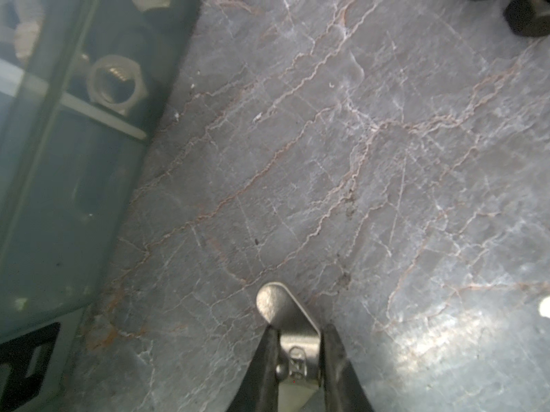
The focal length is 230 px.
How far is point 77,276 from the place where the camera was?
10.6 cm

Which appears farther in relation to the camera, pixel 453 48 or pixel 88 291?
pixel 88 291

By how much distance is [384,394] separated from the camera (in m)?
0.09

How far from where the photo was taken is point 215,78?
0.12 metres

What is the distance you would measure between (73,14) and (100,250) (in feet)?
0.27

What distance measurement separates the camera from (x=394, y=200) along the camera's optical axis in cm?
9.4

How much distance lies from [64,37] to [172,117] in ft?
0.15

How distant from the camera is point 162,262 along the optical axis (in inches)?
4.58

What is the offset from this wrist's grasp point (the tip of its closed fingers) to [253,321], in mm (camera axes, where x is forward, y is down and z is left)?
(11, -2, 20)

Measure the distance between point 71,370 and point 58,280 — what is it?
0.05 m

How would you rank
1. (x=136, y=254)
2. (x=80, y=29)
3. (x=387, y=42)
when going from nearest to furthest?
(x=80, y=29) → (x=387, y=42) → (x=136, y=254)

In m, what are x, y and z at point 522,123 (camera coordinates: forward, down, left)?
(0.084, -0.032, -0.104)

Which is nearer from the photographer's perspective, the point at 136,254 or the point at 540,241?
the point at 540,241

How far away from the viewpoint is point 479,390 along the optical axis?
83 mm

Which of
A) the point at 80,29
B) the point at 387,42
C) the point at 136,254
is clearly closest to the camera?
the point at 80,29

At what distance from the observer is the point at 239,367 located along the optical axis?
0.345 feet

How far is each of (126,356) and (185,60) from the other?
0.445 feet

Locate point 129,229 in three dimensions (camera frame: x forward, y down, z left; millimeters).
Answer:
(121, 10, 69)

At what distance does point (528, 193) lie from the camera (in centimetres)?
8.2

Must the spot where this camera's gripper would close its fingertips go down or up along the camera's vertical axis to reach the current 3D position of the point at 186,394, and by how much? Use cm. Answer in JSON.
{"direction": "down", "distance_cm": 2.9}

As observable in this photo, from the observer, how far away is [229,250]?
109 mm

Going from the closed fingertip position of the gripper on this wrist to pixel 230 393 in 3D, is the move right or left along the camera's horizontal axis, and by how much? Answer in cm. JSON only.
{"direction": "left", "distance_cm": 3.0}

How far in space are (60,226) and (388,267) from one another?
4.95 inches

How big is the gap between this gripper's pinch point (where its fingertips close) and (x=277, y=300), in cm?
1.6

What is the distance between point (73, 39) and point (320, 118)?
0.283ft

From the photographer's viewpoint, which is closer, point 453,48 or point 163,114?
point 453,48

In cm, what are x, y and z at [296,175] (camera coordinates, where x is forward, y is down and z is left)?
(10.4, -1.3, -1.1)
